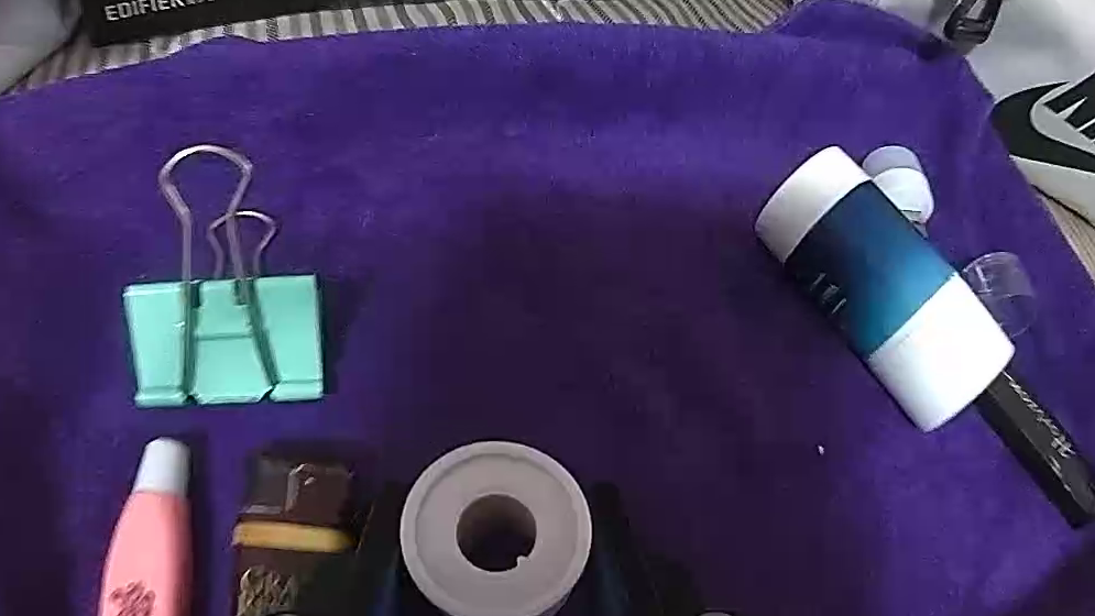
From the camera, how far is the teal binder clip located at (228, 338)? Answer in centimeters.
13.1 centimeters.
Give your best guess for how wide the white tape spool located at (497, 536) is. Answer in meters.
0.029 meters.
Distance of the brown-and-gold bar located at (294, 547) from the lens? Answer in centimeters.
11.5 centimeters.
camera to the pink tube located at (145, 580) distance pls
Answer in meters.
0.105 meters.
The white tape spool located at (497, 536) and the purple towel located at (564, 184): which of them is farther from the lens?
The purple towel.
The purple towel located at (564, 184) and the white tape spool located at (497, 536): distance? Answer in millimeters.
106 millimeters.
